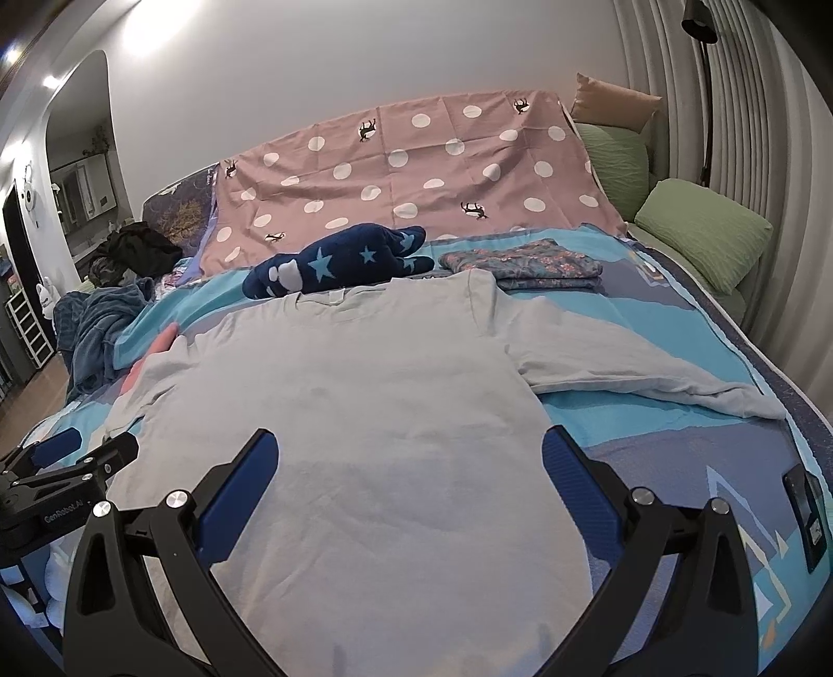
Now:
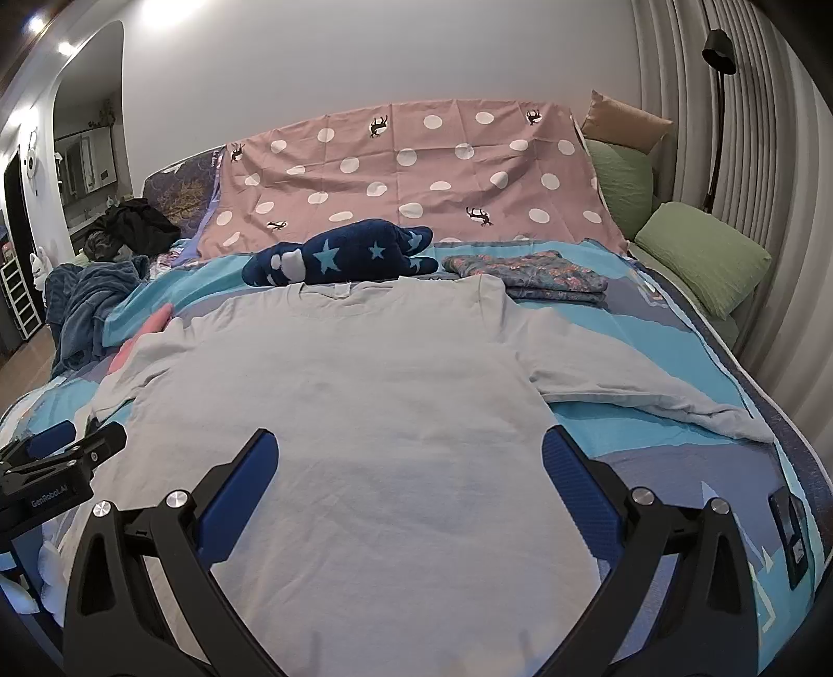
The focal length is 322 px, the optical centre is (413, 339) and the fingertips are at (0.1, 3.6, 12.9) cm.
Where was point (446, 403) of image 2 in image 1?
[438, 401]
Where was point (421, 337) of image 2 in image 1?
[413, 336]
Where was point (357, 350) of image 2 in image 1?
[351, 354]
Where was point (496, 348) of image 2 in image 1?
[487, 342]
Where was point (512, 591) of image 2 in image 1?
[502, 587]
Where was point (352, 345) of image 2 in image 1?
[346, 350]
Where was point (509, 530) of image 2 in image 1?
[499, 525]
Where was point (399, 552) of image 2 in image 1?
[389, 549]
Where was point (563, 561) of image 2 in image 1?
[556, 556]
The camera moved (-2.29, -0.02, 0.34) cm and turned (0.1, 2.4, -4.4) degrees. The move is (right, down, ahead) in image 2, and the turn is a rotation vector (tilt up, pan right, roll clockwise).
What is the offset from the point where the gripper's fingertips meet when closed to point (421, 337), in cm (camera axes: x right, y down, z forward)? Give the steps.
In image 1: (413, 336)
Lens distortion: small
With the camera's turn undone = (413, 336) rotated by (-0.1, -2.4, 4.4) degrees = (400, 336)
Parallax in x = 400 - 421 = -21 px
Pixels from centre = 400 - 413 = -13 px
Depth = (focal length * move right - pixels from centre * move ahead) / parallax = (322 * (-2.29) - (-13) * 0.34) / (-21) = (-737.38 - (-4.42)) / (-21) = -732.96 / (-21) = 34.9 cm
Right of the camera = (x - centre x) * depth / focal length = (421 - 413) * 34.9 / 322 = 0.9 cm
Down from the camera = (y - centre y) * depth / focal length = (337 - 339) * 34.9 / 322 = -0.2 cm
From the fingertips = (right, down, depth) - fingertips = (0.9, -0.2, 34.9) - (0.1, 3.6, 12.9) = (0.8, -3.8, 22.0) cm
Between the fingers? no
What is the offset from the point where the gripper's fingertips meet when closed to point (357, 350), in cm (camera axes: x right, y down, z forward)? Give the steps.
In image 1: (351, 354)
Lens distortion: small
With the camera's turn undone = (351, 354) rotated by (-0.1, -2.4, 4.4) degrees = (336, 349)
Parallax in x = 336 - 357 = -21 px
Pixels from centre = 336 - 413 = -77 px
Depth = (focal length * move right - pixels from centre * move ahead) / parallax = (322 * (-2.29) - (-77) * 0.34) / (-21) = (-737.38 - (-26.18)) / (-21) = -711.2 / (-21) = 33.9 cm
Right of the camera = (x - centre x) * depth / focal length = (357 - 413) * 33.9 / 322 = -5.9 cm
Down from the camera = (y - centre y) * depth / focal length = (350 - 339) * 33.9 / 322 = 1.2 cm
From the fingertips = (right, down, depth) - fingertips = (-5.9, 1.2, 33.9) - (0.1, 3.6, 12.9) = (-6.0, -2.4, 21.0) cm
Between the fingers? no
